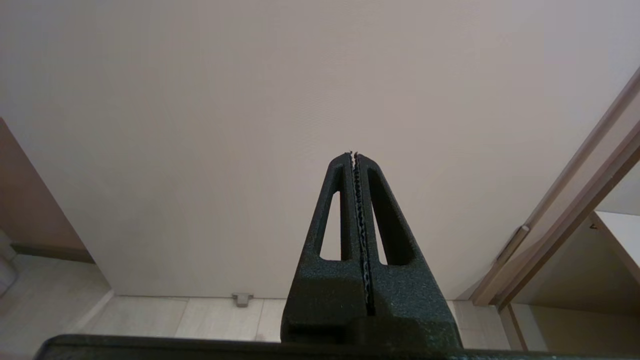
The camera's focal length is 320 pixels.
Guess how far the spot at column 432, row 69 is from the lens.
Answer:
It's 46.8 cm away.
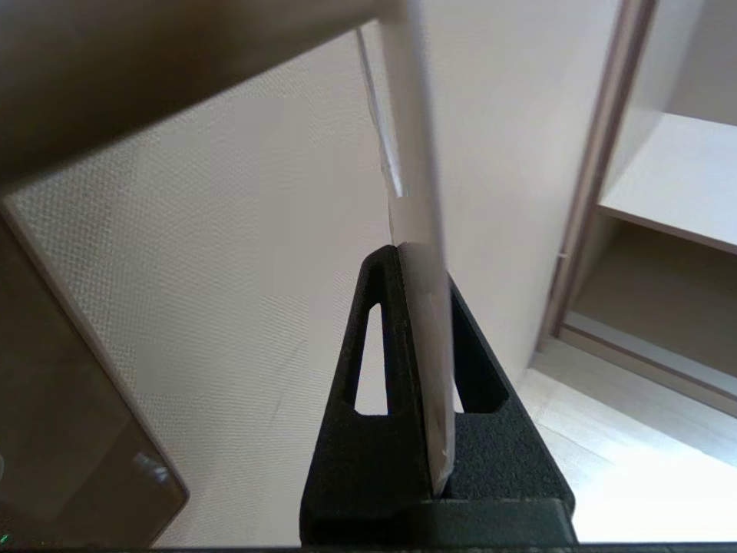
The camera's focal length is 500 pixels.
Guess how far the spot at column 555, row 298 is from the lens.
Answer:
It's 112.0 cm away.
